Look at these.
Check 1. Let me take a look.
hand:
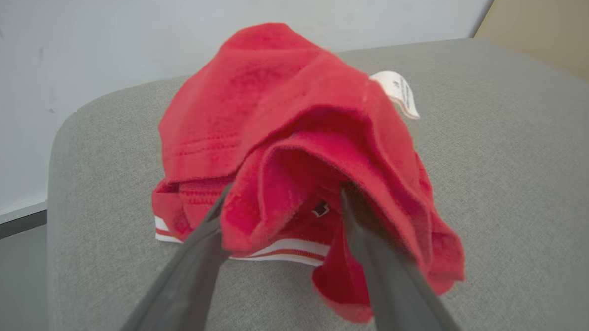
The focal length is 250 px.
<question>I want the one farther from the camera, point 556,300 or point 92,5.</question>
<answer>point 92,5</answer>
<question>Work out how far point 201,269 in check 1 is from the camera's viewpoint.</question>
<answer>68 mm</answer>
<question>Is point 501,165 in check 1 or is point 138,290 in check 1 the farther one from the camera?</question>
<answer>point 501,165 in check 1</answer>
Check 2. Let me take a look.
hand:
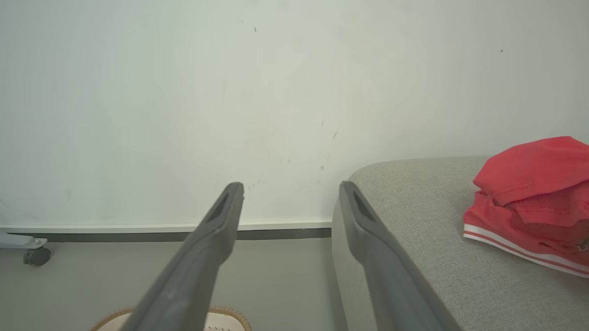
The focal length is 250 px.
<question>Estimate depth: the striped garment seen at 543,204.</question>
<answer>202 mm</answer>
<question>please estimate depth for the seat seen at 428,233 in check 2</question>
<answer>295 mm</answer>
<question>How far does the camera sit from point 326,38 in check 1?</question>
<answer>510 mm</answer>
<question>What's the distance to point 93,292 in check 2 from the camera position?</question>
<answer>614 mm</answer>
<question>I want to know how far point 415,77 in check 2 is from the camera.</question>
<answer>544 mm</answer>
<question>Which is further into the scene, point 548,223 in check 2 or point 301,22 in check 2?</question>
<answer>point 301,22 in check 2</answer>
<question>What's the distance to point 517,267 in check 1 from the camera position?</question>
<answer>131 mm</answer>
